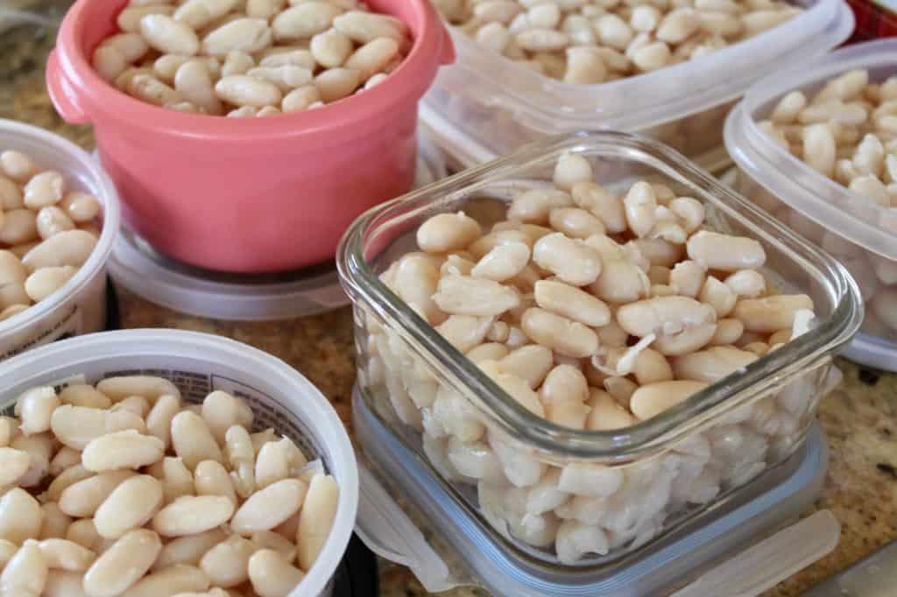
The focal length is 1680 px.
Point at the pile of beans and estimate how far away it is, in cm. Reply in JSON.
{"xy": [590, 355], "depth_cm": 37.5}
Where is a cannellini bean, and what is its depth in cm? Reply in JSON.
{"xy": [89, 424], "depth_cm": 37.4}
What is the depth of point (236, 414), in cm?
38.8
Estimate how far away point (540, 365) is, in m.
0.369
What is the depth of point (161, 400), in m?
0.386
